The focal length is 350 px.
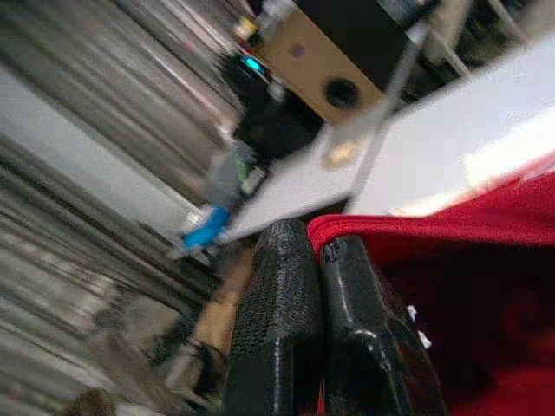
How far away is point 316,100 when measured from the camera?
0.999 m

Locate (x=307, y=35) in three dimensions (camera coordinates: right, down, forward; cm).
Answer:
(6.6, -42.3, 86.0)

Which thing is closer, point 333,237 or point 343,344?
point 343,344

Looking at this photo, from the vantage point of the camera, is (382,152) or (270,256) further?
(382,152)

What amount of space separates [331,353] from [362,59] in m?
0.933

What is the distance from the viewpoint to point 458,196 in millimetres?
428

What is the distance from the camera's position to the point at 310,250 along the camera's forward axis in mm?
77

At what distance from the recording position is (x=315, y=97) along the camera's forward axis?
39.22 inches

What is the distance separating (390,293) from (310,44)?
0.913 m

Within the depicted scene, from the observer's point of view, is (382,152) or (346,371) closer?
(346,371)

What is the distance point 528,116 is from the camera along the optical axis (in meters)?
0.469

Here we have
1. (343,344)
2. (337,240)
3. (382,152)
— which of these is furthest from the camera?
(382,152)

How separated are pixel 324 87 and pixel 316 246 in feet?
3.084

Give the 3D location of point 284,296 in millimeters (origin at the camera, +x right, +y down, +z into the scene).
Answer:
(1, 16, 64)

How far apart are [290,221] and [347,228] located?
0.014 m

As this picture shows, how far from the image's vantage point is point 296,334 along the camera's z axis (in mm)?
58

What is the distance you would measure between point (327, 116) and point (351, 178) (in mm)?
323

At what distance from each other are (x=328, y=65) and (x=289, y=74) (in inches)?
4.85

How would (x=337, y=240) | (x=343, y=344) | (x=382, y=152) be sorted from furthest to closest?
(x=382, y=152), (x=337, y=240), (x=343, y=344)

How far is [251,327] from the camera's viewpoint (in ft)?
0.204

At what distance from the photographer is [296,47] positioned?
900mm

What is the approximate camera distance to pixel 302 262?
0.073 meters

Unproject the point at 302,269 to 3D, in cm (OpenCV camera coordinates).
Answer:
(0.4, 1.2, 7.1)
